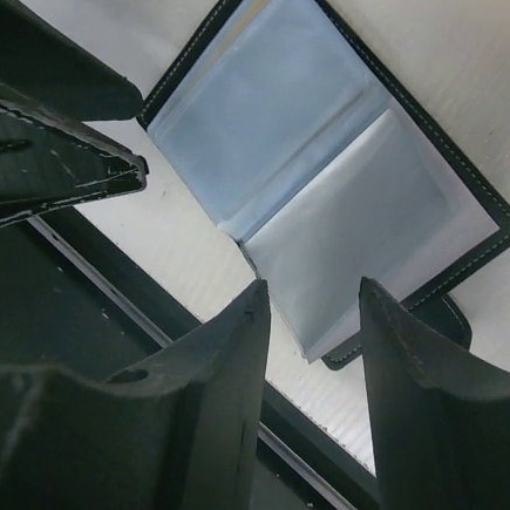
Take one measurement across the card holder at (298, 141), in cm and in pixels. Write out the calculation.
Actual size ≈ 16.2 cm
Edge pixels: (192, 39), (436, 313)
Size in the image = √((436 - 192)² + (313 - 39)²) = 367 px
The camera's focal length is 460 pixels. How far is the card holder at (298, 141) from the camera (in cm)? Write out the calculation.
Depth = focal length · actual size / size in the image = 460 · 16.2 / 367 = 20.3 cm
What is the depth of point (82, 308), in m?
0.262
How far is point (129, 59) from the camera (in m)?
0.224
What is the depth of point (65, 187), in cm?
14.2
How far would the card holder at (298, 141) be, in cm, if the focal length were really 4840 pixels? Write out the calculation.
Depth = focal length · actual size / size in the image = 4840 · 16.2 / 367 = 213.6 cm
